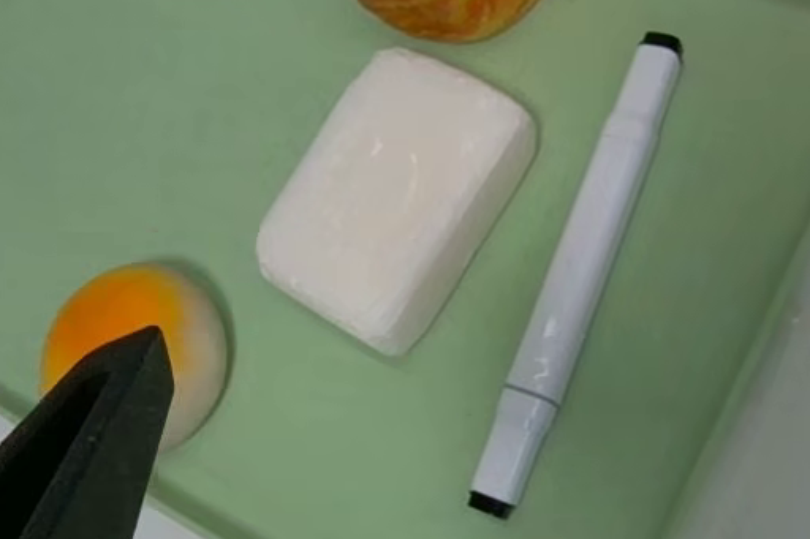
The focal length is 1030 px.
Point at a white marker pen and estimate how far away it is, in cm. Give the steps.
Position in the image: (570, 291)
Edges: (487, 512), (668, 34)
Size in the image = √((668 − 487)² + (512 − 34)²) = 511 px
True size ≈ 15.2 cm
Distance from the camera = focal length × true size ÷ size in the image = 1030 × 15.2 ÷ 511 = 30.6 cm
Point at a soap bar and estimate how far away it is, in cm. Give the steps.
Position in the image: (408, 173)
Edges: (321, 313), (469, 76)
Size in the image = √((469 − 321)² + (313 − 76)²) = 279 px
True size ≈ 8.5 cm
Distance from the camera = focal length × true size ÷ size in the image = 1030 × 8.5 ÷ 279 = 31.4 cm
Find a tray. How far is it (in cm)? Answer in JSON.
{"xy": [135, 43], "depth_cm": 39.7}
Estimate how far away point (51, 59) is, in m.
0.411
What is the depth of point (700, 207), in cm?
30.6
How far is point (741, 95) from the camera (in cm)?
30.9
